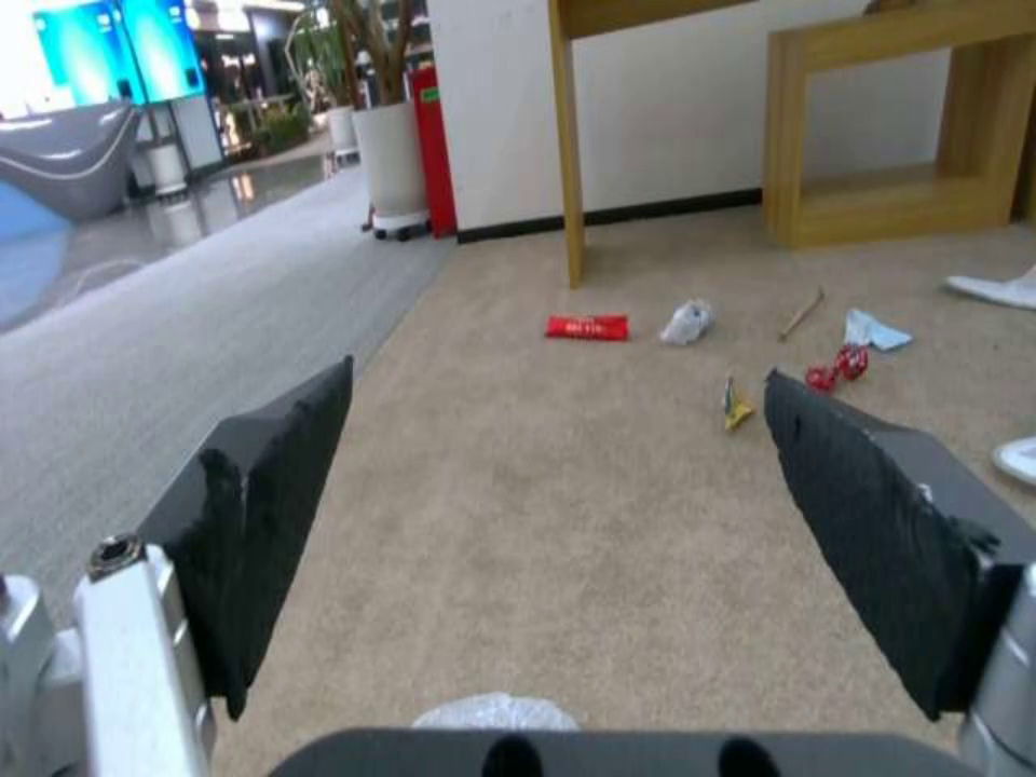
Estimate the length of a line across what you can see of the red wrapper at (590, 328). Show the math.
True size ≈ 21.0 cm
Edges: (546, 328), (627, 328)
Size in the image = 627 − 546 = 81 px
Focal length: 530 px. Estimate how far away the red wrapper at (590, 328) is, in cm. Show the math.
Distance from the camera = focal length × true size / size in the image = 530 × 21.0 / 81 = 137.4 cm
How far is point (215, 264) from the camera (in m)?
2.875
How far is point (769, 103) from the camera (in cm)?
182.4
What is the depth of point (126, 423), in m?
1.441
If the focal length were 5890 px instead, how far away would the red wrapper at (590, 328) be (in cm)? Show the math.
Distance from the camera = focal length × true size / size in the image = 5890 × 21.0 / 81 = 1527.0 cm
